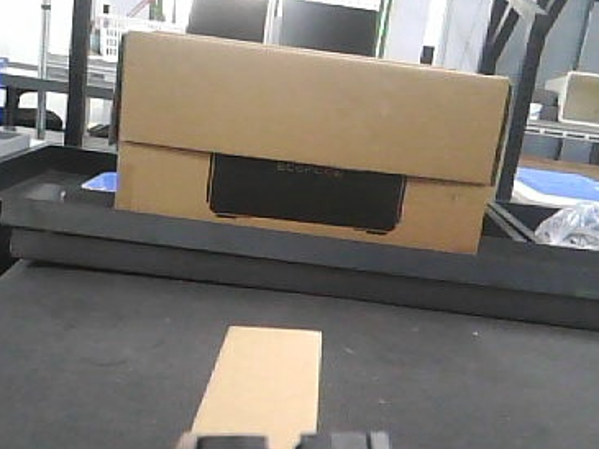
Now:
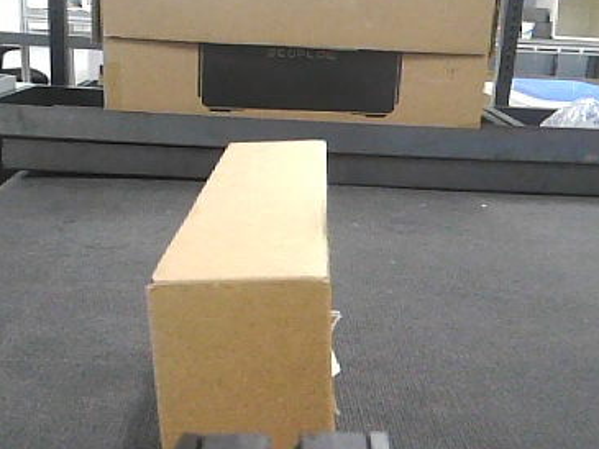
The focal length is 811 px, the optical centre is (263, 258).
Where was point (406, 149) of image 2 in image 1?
[403, 269]
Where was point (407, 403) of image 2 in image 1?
out of view
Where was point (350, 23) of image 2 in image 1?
[358, 145]
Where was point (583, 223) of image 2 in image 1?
[571, 363]
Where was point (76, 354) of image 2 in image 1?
out of view
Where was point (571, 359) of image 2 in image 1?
out of view
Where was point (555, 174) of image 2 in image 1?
[548, 305]
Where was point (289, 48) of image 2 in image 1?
[298, 163]
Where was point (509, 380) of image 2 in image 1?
out of view
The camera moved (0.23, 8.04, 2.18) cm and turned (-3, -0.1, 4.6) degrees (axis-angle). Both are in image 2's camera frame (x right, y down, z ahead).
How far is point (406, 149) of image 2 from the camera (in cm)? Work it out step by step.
In image 1: (403, 269)
Lens distortion: small
With the camera's turn undone = (403, 269) rotated by (3, 0.1, -4.6) degrees = (403, 215)
Parallax in y = 215 - 149 = 66 px
Pixels from centre = 215 - 258 = -43 px
Depth = (focal length * move down - pixels from centre * move ahead) / parallax = (811 * 8.04 - (-43) * 2.18) / 66 = (6520.44 - (-93.74)) / 66 = 6614.18 / 66 = 100.2 cm
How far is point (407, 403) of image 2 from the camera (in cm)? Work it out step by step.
In image 1: out of view, so can't triangulate
Depth ~ 48.2 cm
